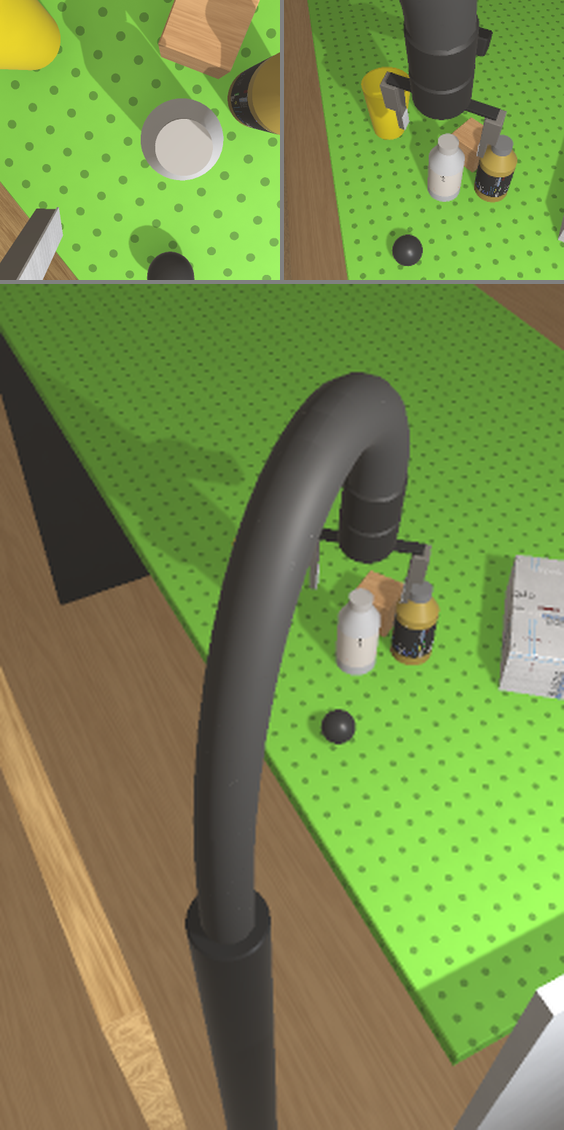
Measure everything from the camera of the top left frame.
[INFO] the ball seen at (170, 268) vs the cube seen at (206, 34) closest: the cube
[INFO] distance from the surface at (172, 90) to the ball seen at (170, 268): 156 millimeters
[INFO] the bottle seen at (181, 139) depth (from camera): 146 millimeters
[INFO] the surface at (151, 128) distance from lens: 172 millimeters
